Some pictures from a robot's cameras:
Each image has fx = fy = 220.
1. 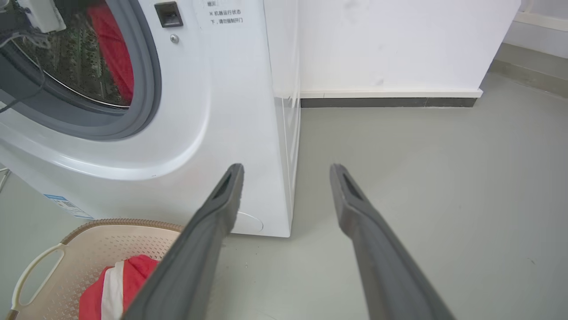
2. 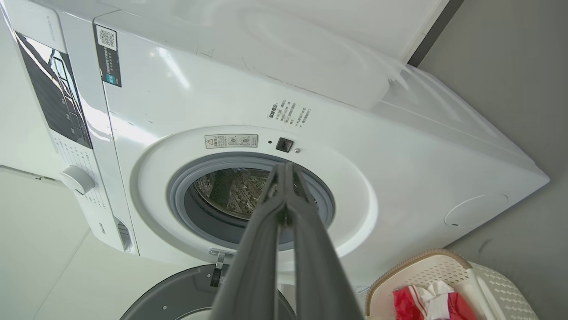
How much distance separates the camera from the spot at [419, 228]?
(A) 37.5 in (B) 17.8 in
B
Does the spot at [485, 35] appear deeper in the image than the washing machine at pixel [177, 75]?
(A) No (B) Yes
B
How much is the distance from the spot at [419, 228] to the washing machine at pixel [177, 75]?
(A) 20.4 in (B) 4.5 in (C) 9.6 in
A
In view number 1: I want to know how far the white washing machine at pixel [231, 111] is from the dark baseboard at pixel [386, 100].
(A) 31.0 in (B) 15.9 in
A
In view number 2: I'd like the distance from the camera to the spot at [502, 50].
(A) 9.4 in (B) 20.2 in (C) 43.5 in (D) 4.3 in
B
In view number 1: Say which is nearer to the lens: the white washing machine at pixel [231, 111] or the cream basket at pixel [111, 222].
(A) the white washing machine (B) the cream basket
A
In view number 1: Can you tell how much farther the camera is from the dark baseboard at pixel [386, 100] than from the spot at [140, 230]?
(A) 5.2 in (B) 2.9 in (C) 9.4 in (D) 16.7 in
D
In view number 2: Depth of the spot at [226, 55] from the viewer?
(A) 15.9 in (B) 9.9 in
B
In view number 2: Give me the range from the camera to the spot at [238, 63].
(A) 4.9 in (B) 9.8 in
B
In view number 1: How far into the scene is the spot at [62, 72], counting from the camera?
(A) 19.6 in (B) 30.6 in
A
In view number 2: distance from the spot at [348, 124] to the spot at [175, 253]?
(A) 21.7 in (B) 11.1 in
A
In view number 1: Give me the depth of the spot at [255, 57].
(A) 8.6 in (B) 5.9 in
A
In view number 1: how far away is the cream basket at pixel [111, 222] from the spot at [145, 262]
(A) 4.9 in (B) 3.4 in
A
